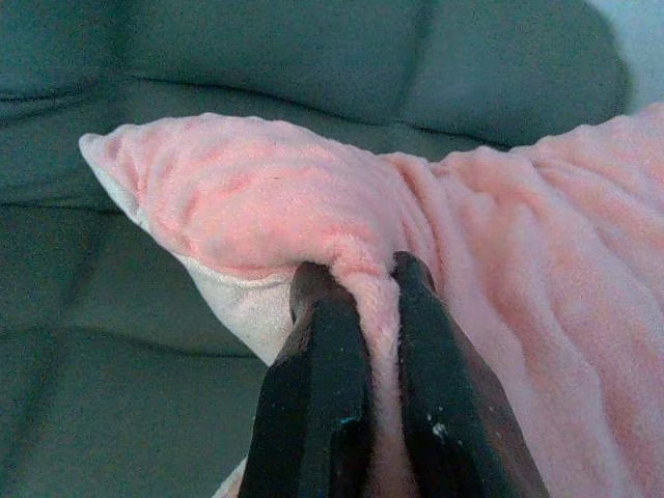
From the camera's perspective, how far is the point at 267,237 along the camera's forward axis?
0.309 feet

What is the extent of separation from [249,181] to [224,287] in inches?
1.16

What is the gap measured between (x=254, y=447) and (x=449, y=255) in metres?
0.077

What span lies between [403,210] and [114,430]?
0.429m

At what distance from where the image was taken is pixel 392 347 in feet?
0.213

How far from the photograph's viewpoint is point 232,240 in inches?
4.06

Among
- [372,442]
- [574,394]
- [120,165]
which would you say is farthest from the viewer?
[120,165]

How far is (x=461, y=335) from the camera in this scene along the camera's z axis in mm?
68

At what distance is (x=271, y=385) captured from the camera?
6.2 centimetres

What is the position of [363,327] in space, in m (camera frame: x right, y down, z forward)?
(0.004, 0.012, 0.067)

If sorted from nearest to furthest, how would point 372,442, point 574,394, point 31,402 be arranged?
point 372,442 → point 574,394 → point 31,402

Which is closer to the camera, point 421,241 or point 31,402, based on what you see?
point 421,241

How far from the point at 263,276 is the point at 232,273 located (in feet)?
0.037

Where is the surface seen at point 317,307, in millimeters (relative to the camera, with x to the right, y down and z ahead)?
(-3, 10, 69)

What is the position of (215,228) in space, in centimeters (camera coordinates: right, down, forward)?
(-3.1, -0.5, 10.8)

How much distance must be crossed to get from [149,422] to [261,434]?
1.448 ft

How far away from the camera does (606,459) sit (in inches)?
3.08

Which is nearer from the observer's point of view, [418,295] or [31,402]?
[418,295]

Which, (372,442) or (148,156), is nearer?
(372,442)

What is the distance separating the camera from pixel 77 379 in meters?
0.449

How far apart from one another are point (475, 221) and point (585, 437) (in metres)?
0.072

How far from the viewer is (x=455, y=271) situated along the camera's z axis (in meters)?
0.112

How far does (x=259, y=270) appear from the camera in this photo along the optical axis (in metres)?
0.102
